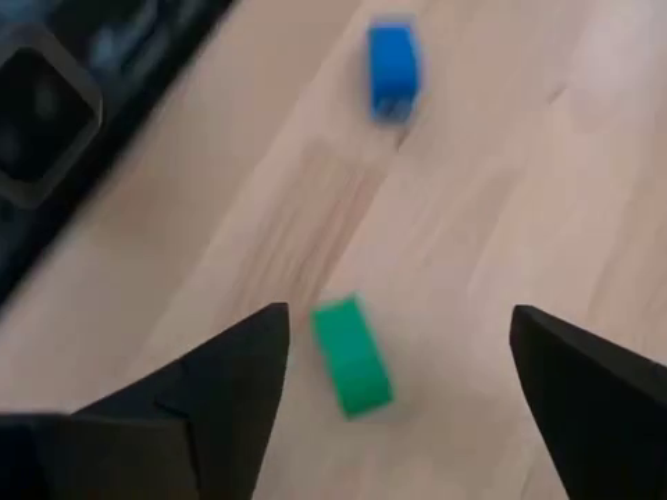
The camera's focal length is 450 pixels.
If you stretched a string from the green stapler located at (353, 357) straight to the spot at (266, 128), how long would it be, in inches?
3.9 in
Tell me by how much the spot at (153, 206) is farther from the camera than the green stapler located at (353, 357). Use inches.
1.3 in
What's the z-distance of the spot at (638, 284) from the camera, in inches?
6.6 in
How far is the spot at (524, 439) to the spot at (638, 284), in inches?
3.0 in
